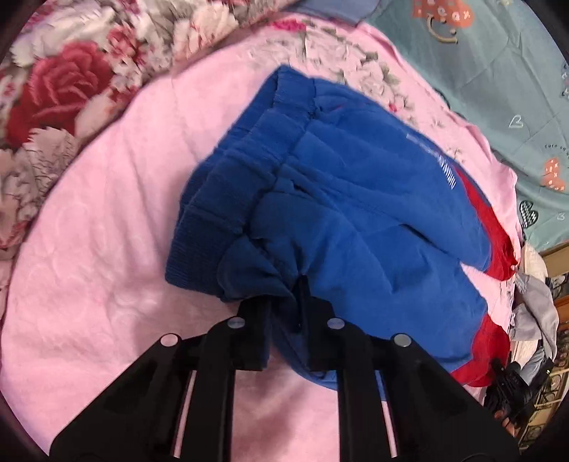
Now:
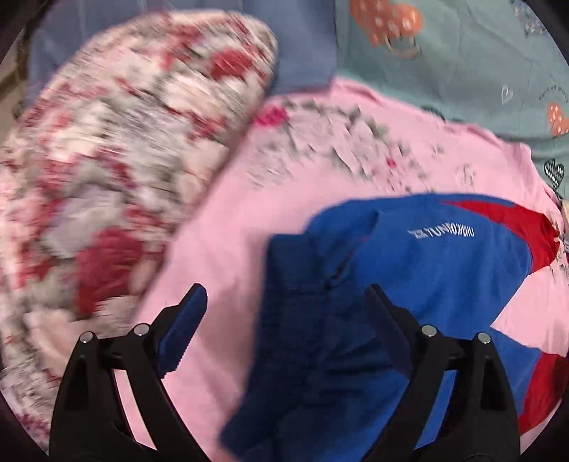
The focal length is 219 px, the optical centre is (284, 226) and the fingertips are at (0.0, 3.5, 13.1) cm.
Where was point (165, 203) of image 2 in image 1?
[158, 41]
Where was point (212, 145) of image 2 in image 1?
[226, 15]
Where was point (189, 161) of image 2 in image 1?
[199, 15]
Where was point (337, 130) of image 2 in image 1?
[350, 59]
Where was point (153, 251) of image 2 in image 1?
[119, 91]
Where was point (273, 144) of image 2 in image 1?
[285, 42]
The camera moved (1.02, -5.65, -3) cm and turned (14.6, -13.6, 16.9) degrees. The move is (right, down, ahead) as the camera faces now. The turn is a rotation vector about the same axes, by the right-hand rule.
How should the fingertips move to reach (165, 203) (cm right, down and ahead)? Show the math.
In image 1: (158, 41)
Lens distortion: too large to triangulate
Depth ≈ 17.8 cm
Right of the camera ≈ -10.8 cm
Down from the camera ≈ -2.0 cm
From the fingertips = (right, down, depth) - fingertips = (-10.8, -2.0, 17.8) - (0.0, 3.5, 13.1) = (-10.8, -5.5, 4.7) cm
Would closing now pinch that exact spot? no
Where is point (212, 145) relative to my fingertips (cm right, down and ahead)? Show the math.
In image 1: (226, 15)
Lens distortion: too large to triangulate
Depth ≈ 22.8 cm
Right of the camera ≈ -8.1 cm
Down from the camera ≈ -9.2 cm
From the fingertips = (right, down, depth) - fingertips = (-8.1, -9.2, 22.8) - (0.0, 3.5, 13.1) = (-8.1, -12.7, 9.7) cm
Would closing now pinch that exact spot? no
